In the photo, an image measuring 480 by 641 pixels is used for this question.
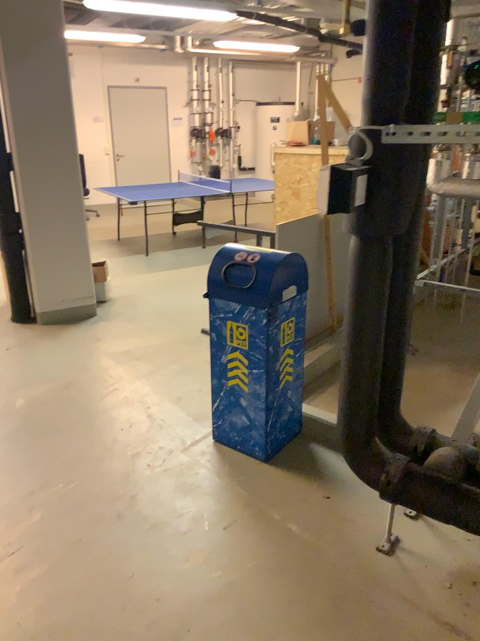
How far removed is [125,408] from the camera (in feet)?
10.7

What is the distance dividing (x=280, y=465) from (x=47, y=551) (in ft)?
3.79

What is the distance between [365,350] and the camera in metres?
1.98

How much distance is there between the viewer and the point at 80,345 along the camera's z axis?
13.6ft

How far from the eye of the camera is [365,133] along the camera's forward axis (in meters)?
1.66

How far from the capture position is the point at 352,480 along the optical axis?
257 centimetres

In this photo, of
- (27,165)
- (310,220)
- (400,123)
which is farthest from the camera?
(27,165)

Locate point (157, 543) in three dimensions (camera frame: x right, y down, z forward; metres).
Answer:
(-0.34, 0.96, 2.23)

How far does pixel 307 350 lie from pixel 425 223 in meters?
1.34

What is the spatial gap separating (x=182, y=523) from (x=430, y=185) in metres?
2.47

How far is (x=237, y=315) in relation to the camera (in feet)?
8.50

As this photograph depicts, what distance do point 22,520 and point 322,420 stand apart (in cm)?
163

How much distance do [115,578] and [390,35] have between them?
215cm

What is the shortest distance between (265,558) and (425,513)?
2.16ft

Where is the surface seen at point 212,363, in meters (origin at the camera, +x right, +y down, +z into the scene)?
(-0.14, 0.26, 2.84)

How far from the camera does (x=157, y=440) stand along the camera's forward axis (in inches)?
116

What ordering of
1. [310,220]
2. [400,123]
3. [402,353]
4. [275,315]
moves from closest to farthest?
[400,123], [402,353], [275,315], [310,220]

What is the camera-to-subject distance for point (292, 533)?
7.48 feet

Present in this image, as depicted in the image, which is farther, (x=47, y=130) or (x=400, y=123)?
(x=47, y=130)

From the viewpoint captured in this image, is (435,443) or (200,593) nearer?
(200,593)

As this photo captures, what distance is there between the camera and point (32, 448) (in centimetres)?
287

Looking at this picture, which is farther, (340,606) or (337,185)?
(340,606)

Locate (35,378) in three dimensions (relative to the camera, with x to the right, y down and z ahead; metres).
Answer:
(-1.40, 0.44, 3.65)
